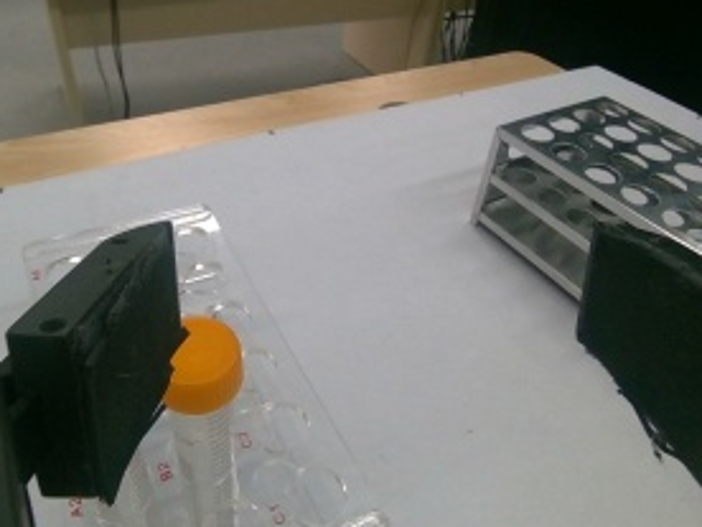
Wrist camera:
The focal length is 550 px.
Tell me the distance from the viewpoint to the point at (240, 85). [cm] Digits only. 197.9
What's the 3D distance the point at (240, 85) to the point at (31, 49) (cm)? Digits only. 94.2
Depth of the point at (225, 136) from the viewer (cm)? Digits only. 46.6
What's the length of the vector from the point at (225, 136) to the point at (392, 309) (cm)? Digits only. 24.4
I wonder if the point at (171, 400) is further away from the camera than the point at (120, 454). Yes.
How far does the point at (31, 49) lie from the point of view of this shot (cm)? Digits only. 215.3
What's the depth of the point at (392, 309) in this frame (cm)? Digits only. 31.0
